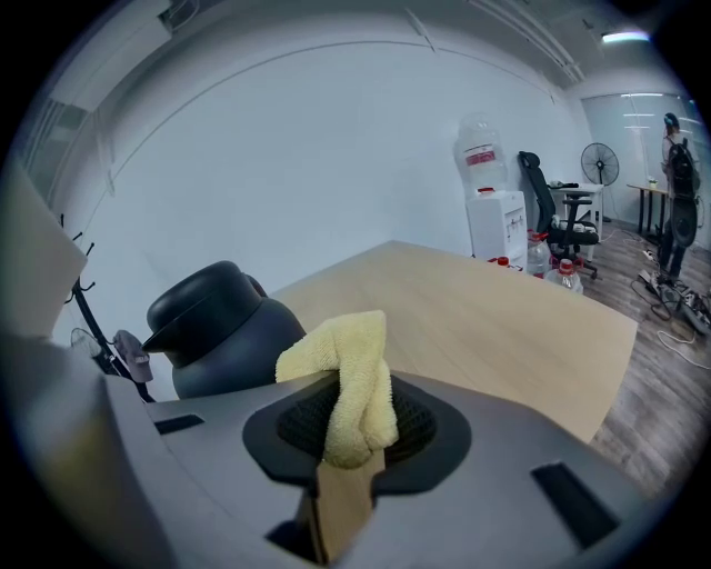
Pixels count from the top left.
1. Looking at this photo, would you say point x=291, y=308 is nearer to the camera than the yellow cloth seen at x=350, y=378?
No
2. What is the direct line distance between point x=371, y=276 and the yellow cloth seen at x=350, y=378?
51.2 centimeters
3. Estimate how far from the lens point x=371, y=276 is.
59.4 centimeters
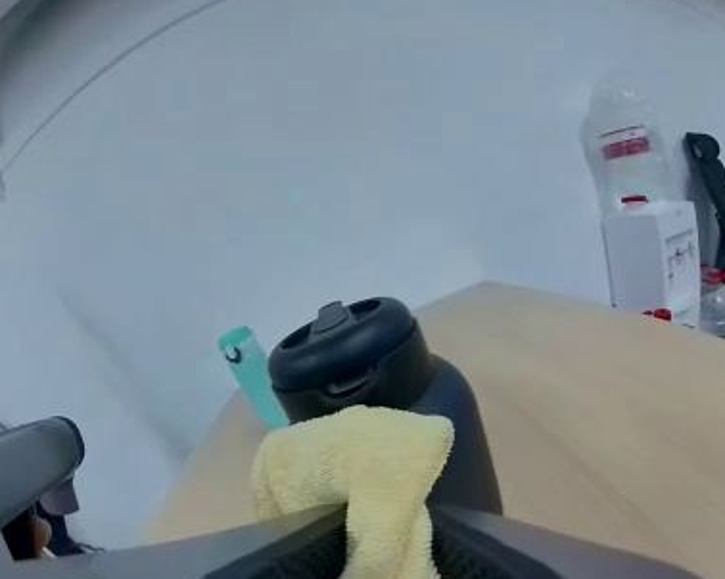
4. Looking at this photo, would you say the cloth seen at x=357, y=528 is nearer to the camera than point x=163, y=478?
Yes
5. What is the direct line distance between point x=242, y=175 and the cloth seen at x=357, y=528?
113.4 centimeters
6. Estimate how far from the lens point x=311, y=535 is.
6.8 centimeters
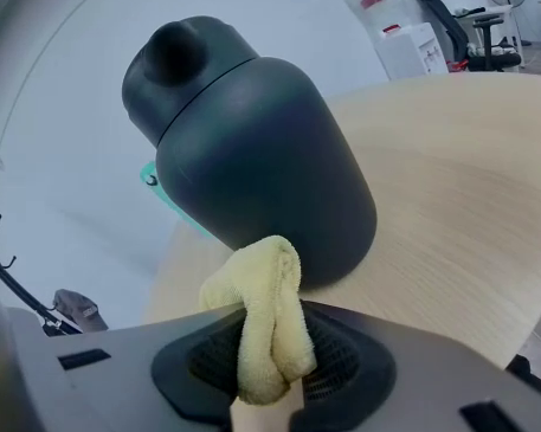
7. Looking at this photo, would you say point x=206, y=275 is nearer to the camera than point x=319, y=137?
No
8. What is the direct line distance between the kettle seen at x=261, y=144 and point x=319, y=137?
3.6 centimeters
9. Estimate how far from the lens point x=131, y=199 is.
90.5 centimeters
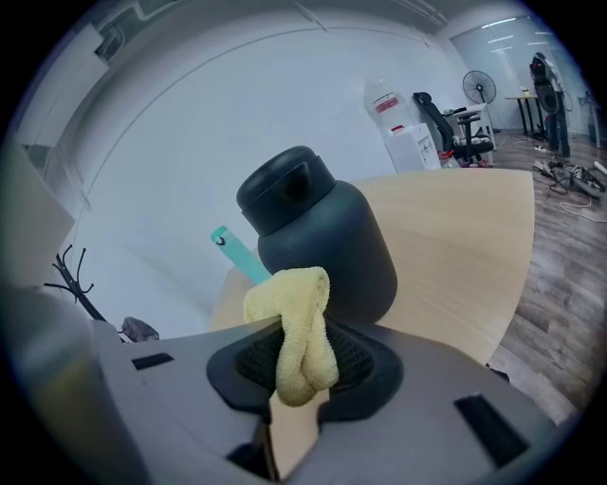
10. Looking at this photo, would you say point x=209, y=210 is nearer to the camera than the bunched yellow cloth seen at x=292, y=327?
No
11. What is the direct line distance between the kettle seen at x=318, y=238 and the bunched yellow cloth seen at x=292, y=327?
6.8 centimeters
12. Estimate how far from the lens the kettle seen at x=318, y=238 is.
10.9 centimeters
